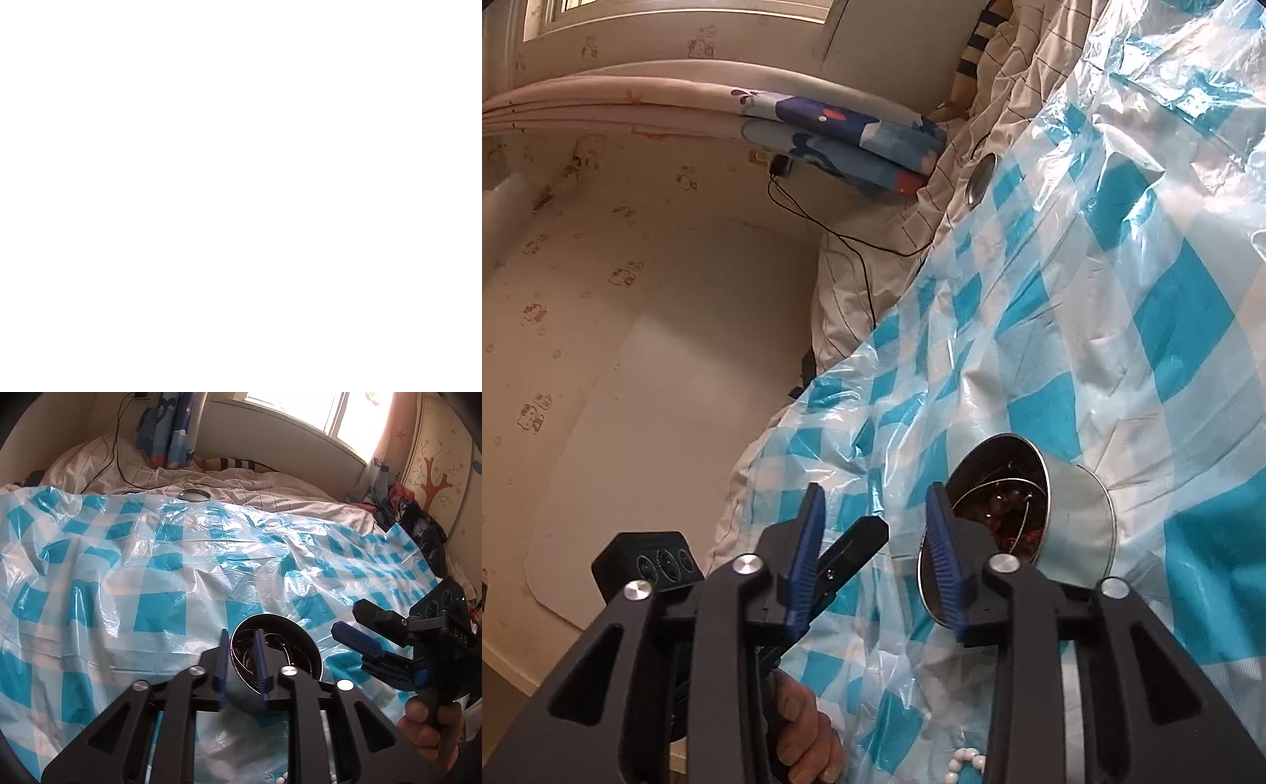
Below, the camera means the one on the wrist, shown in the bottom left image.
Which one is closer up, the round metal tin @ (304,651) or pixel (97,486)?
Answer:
Weighing the round metal tin @ (304,651) against pixel (97,486) for camera distance, the nearer is the round metal tin @ (304,651).
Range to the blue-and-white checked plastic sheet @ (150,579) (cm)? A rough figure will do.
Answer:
The camera depth at the blue-and-white checked plastic sheet @ (150,579) is 22 cm.
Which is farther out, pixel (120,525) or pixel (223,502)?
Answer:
When pixel (120,525) and pixel (223,502) are compared by camera distance, the farther is pixel (223,502).
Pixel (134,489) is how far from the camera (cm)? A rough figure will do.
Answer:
The depth of pixel (134,489) is 47 cm.
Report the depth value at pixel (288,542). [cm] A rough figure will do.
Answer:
The distance from the camera to pixel (288,542) comes out to 41 cm.
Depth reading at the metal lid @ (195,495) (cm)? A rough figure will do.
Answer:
The distance from the camera to the metal lid @ (195,495) comes out to 52 cm.
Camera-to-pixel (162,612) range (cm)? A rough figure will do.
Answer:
The picture puts pixel (162,612) at a depth of 19 cm.
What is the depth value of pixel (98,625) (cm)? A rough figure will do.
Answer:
Measured from the camera, pixel (98,625) is 15 cm away.
